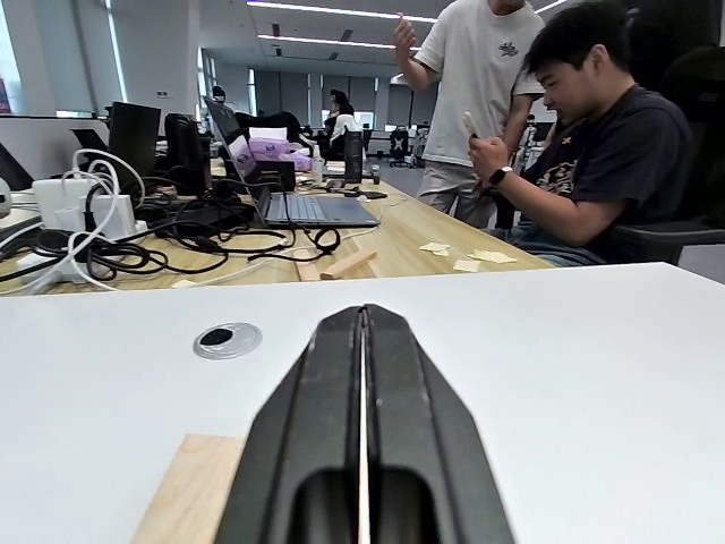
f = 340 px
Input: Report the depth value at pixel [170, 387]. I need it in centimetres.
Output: 25.2
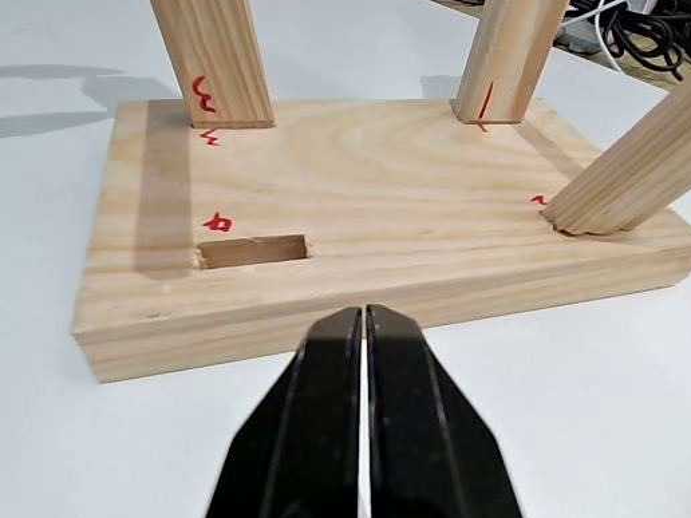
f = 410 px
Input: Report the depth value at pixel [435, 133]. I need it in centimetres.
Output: 21.4
